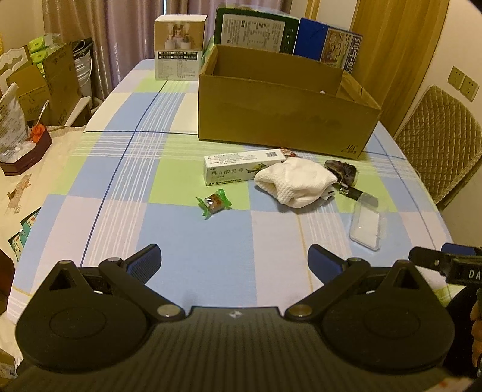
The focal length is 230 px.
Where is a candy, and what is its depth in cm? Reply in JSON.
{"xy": [216, 202], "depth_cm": 30.8}
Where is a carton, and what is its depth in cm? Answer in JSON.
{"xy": [59, 87], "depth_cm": 82.1}
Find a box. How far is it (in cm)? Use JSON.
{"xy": [273, 105], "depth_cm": 35.2}
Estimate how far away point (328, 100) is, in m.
0.335
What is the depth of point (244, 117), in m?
0.374
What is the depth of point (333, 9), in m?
0.667
